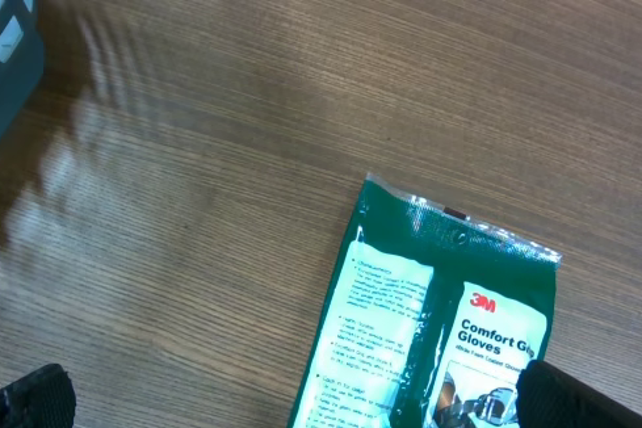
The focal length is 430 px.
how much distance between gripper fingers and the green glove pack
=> About 16.5 centimeters
